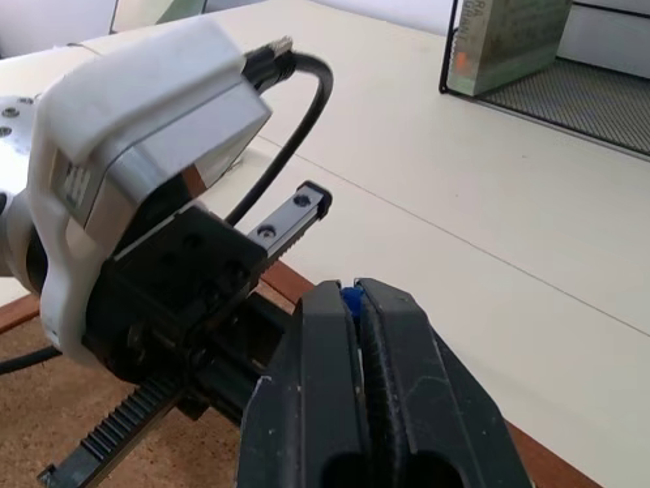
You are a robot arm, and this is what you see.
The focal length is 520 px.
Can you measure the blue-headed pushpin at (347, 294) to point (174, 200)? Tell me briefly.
It's about 6.2 centimeters.
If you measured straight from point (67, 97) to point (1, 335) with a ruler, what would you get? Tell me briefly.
Somewhere around 20.9 centimeters.
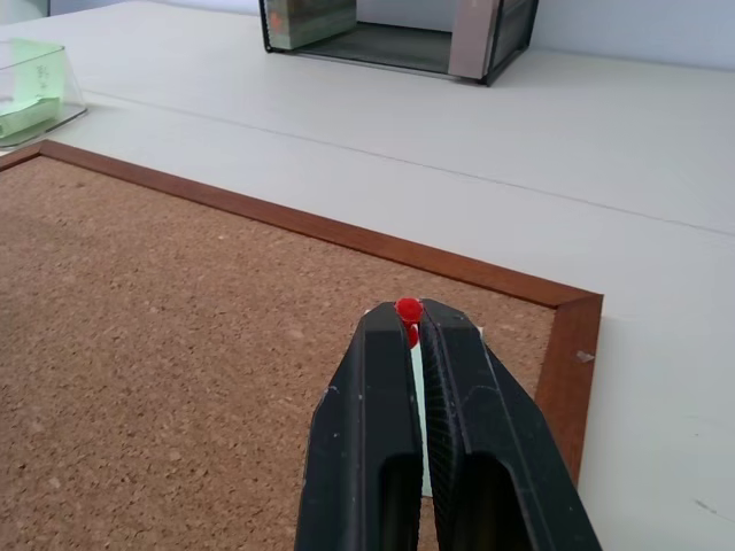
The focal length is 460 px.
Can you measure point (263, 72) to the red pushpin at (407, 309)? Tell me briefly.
It's about 48.8 centimeters.
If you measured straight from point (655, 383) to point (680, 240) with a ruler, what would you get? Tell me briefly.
Somewhere around 11.8 centimeters.
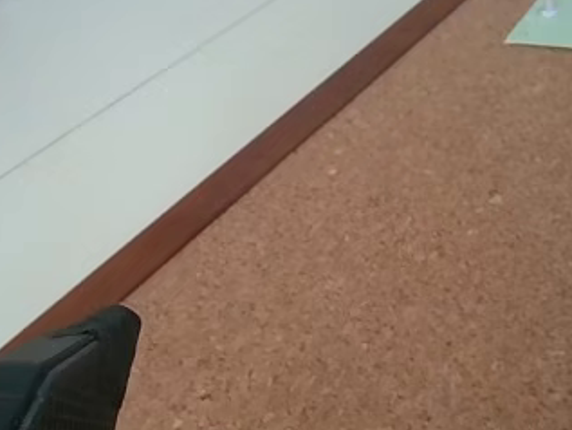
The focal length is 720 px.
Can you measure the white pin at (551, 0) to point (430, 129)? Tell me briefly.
It's about 9.9 centimeters.
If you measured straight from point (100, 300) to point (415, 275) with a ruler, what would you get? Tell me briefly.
Somewhere around 9.5 centimeters.
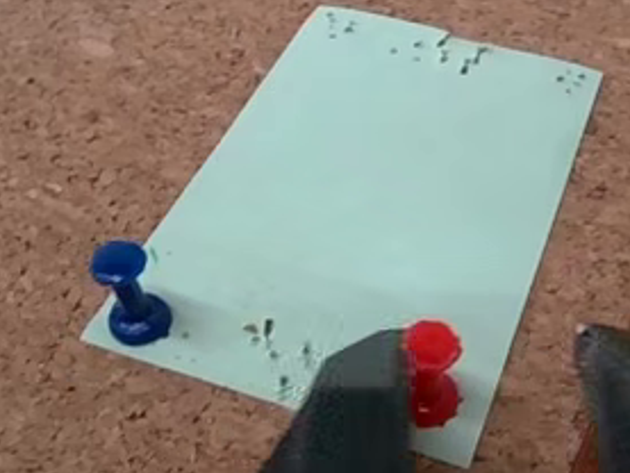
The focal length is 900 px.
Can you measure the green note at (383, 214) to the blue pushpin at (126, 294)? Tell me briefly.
It's about 3.7 centimeters.
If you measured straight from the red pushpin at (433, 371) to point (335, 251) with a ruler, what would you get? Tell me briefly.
Somewhere around 2.7 centimeters.
